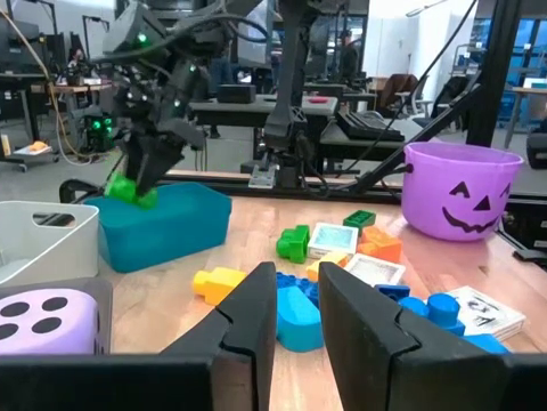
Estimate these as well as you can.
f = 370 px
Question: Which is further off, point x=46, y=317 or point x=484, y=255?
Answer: point x=484, y=255

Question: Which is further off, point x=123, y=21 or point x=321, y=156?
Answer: point x=321, y=156

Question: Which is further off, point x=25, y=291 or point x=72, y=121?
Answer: point x=72, y=121

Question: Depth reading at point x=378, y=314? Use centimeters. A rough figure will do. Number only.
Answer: 7

